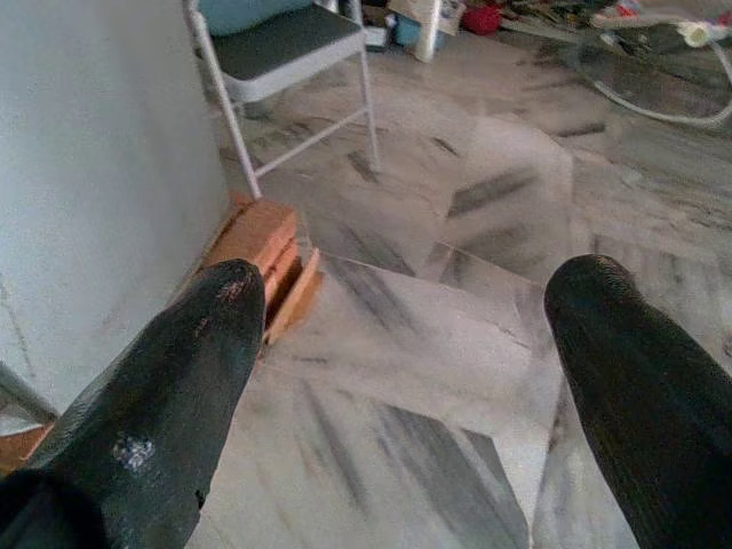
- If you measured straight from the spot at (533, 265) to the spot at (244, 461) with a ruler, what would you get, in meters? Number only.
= 0.763
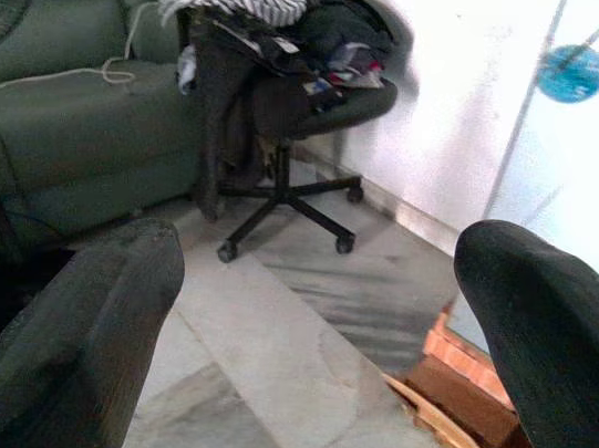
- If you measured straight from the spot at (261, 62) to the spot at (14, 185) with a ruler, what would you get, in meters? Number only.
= 0.643
